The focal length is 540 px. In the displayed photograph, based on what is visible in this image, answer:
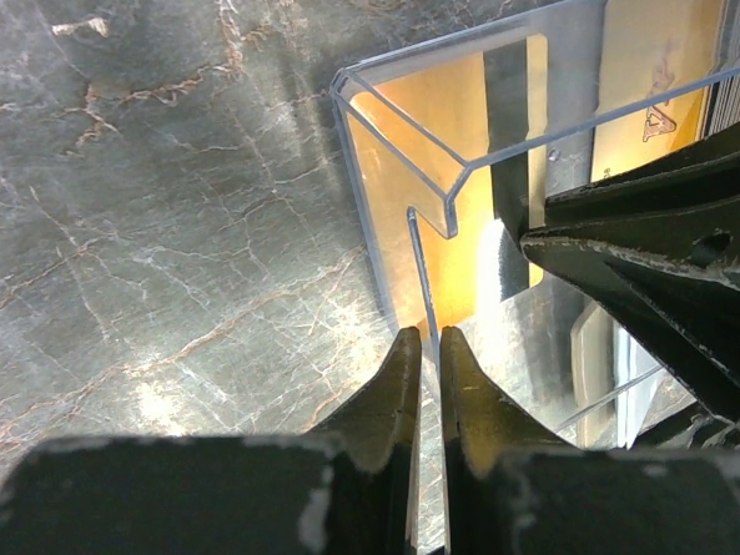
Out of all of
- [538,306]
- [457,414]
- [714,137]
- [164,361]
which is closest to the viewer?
[457,414]

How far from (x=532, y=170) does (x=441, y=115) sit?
0.05 m

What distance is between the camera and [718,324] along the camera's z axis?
122 millimetres

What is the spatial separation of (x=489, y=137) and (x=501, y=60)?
2.1cm

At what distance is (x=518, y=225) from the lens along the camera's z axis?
0.18 m

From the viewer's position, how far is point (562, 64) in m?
0.15

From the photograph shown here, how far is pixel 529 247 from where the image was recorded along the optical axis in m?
0.16

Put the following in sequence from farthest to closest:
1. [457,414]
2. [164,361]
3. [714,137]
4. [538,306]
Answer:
1. [538,306]
2. [164,361]
3. [714,137]
4. [457,414]

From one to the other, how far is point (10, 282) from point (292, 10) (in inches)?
3.47

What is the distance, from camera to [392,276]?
0.18 meters

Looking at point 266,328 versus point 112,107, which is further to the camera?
point 266,328

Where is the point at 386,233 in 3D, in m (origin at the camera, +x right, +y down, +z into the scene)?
(0.005, -0.013, 0.166)

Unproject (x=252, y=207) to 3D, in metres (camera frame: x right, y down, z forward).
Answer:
(-0.030, -0.018, 0.145)

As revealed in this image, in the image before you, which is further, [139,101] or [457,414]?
[139,101]

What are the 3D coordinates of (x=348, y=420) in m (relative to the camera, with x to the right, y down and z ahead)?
(-0.003, 0.023, 0.086)

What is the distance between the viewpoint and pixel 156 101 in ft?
0.40

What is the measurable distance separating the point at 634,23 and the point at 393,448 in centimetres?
15.3

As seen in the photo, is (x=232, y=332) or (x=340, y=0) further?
(x=232, y=332)

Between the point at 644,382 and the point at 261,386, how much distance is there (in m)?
0.17

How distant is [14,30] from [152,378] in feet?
0.30

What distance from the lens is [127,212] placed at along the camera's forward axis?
0.13 meters

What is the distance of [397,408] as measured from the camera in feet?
0.30

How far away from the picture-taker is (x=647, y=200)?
12.6 cm
